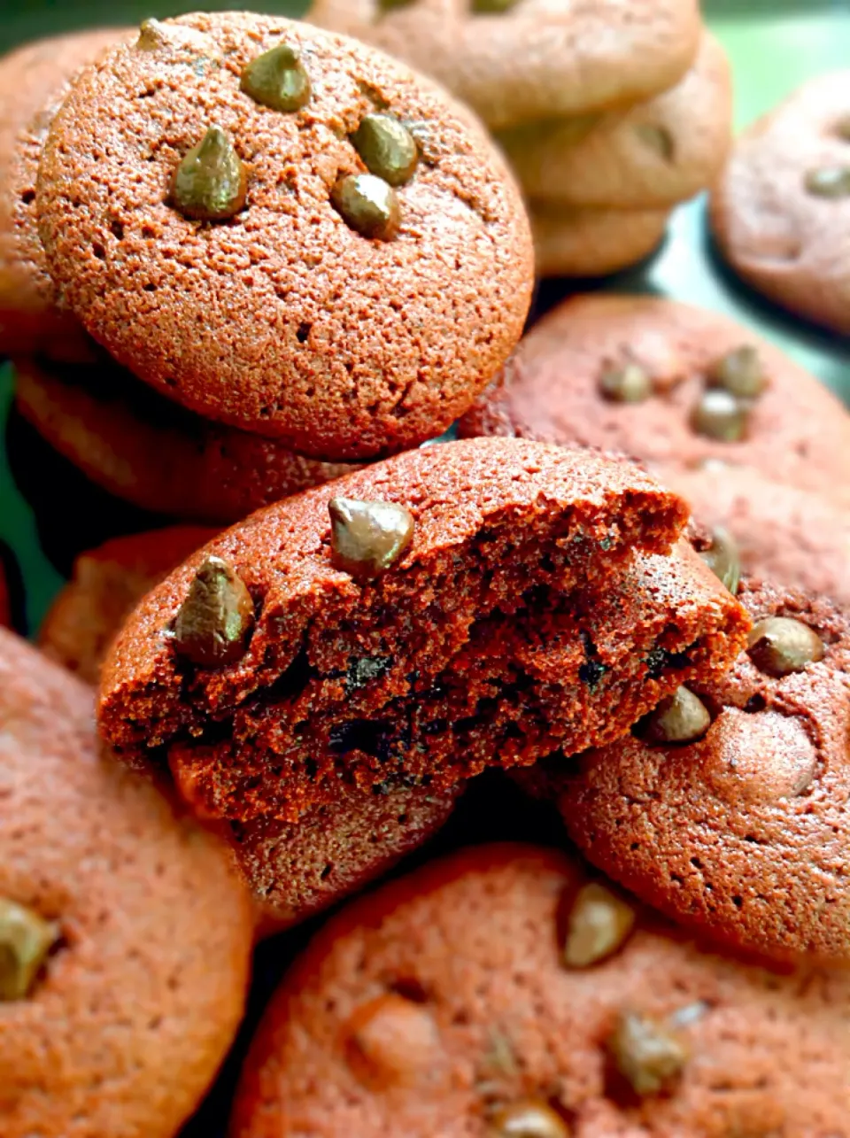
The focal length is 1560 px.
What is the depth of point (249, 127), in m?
0.159
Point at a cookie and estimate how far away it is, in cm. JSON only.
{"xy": [405, 630], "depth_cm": 15.5}
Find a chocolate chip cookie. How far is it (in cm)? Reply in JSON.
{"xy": [286, 231], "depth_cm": 15.8}
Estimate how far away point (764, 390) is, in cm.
20.8
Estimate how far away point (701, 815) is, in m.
0.163
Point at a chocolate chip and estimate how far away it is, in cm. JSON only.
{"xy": [214, 617], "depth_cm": 14.9}
